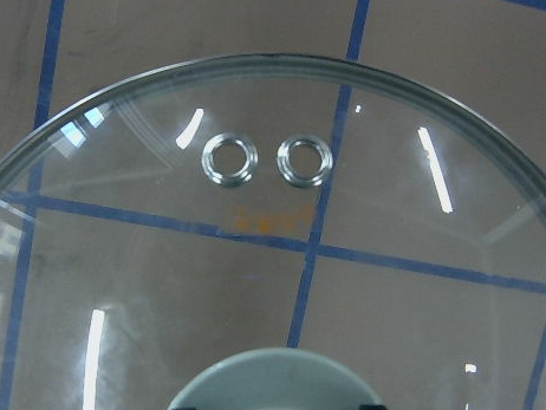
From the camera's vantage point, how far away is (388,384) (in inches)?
16.64

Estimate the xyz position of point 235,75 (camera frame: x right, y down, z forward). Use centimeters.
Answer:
(-1.3, -4.4, 18.8)

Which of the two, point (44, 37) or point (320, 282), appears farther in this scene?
point (320, 282)

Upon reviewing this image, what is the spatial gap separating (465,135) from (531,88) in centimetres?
33.3

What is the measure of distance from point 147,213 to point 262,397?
276 millimetres

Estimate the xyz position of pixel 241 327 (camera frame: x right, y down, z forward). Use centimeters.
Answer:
(-2.6, 10.1, 44.3)

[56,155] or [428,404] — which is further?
[428,404]

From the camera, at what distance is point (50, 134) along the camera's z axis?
0.183 m

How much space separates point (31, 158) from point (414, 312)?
34.5cm

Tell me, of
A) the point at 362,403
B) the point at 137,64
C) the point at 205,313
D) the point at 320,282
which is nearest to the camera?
the point at 362,403

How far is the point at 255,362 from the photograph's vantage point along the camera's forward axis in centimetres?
15.1

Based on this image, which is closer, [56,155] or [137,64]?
[56,155]

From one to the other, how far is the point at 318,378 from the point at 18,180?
0.395 ft

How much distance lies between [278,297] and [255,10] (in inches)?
9.21

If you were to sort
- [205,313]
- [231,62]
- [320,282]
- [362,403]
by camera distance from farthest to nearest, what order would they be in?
[320,282], [205,313], [231,62], [362,403]

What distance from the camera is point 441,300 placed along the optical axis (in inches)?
17.29

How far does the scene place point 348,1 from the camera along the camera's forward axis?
1.484 ft

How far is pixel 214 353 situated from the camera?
1.315 ft

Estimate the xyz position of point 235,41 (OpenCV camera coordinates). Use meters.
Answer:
(-0.030, -0.130, 0.442)

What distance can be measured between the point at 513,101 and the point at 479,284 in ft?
0.530

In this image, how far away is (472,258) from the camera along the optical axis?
438 mm

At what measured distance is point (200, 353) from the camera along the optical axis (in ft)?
1.330

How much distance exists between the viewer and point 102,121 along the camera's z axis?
0.627 feet
